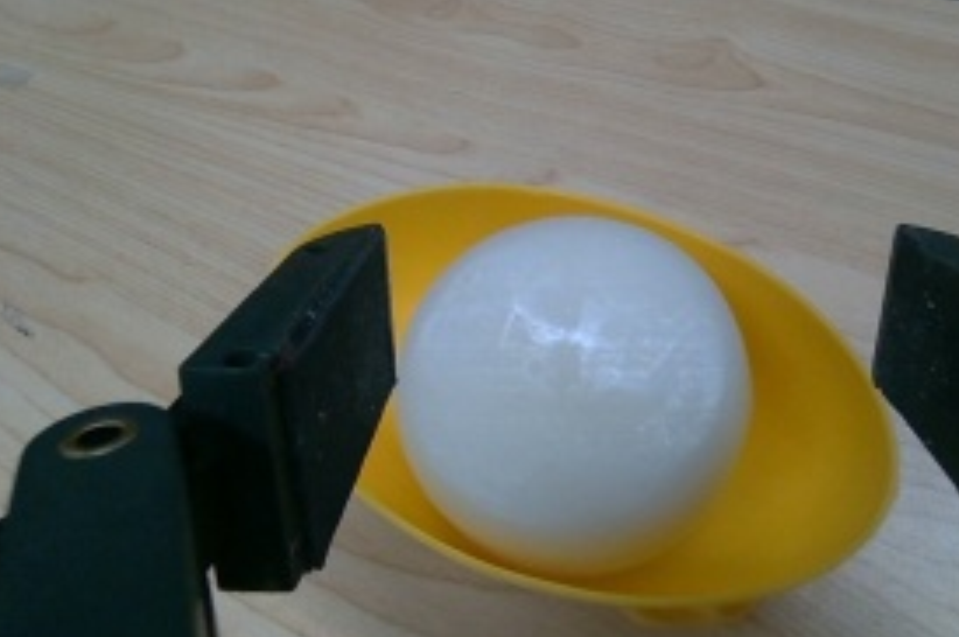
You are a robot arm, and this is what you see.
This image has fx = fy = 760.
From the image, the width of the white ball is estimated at 62 millimetres.
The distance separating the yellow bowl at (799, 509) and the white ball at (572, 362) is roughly 49 millimetres.
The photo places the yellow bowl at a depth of 136 millimetres.
